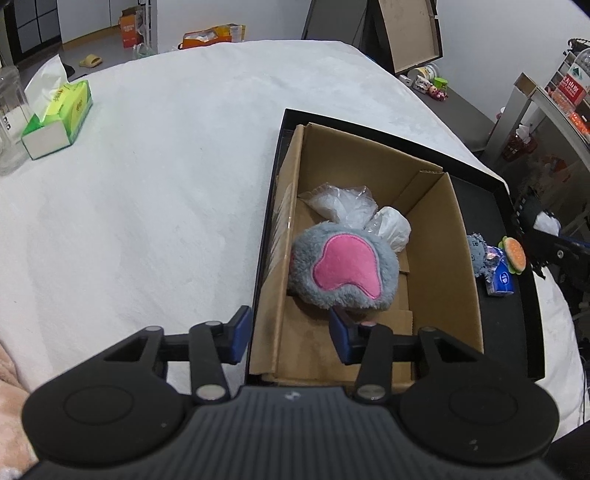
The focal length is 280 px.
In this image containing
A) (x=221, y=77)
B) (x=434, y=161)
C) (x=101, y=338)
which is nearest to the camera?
(x=101, y=338)

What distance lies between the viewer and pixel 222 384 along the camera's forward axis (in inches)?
2.50

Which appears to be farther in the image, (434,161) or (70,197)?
(434,161)

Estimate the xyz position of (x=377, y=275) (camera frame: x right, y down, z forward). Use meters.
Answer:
(0.064, 0.021, 0.192)

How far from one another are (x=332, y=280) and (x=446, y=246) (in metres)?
0.119

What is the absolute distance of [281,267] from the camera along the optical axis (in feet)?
0.513

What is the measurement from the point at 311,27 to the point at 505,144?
1.445m

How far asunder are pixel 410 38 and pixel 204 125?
0.751m

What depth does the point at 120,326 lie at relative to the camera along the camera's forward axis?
0.671ft

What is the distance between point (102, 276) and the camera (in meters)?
0.223

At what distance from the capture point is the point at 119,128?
1.085 feet

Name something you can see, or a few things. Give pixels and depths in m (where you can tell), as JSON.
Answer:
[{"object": "blue packet", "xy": [502, 283], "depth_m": 0.291}, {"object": "white bedcover", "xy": [166, 185], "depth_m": 0.290}, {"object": "cardboard box", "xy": [446, 259], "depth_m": 0.219}, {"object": "tissue box", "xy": [57, 118]}]

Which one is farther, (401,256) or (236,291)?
(401,256)

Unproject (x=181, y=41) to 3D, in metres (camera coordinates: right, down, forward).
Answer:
(-0.571, -1.073, 1.062)

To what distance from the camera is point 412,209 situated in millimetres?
289

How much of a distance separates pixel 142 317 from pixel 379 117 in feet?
1.597

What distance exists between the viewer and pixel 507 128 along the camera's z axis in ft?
1.468

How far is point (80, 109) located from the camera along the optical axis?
1.026ft
